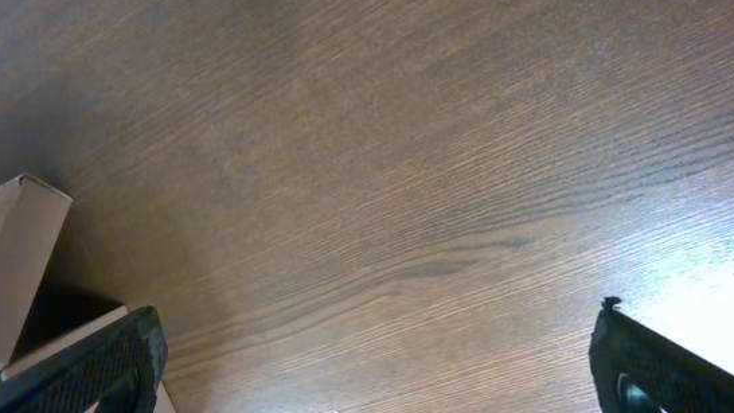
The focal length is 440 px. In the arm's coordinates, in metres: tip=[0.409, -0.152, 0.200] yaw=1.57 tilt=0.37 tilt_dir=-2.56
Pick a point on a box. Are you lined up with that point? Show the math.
Box: pixel (8, 223)
Spot straight below the gripper: (445, 184)
Offset right in the image ≈ -0.304 m
Offset up in the image ≈ -0.033 m
Image right, in the arm's axes = (cos(yaw), sin(yaw)) = (cos(1.57), sin(1.57)) = (0.001, 1.000)
Image up, in the arm's axes = (-sin(yaw), cos(yaw)) = (-1.000, 0.001)
Move = offset right × image right + offset up × image up = -0.304 × (0.001, 1.000) + (-0.033) × (-1.000, 0.001) = (0.033, -0.304) m
Goal = tip + move = (0.409, -0.152) + (0.033, -0.304) = (0.442, -0.456) m
Length of the move = √(0.033² + (-0.304)²) = 0.306 m
Lined up (within 0.02 m)? 0.306 ≥ 0.02, so no
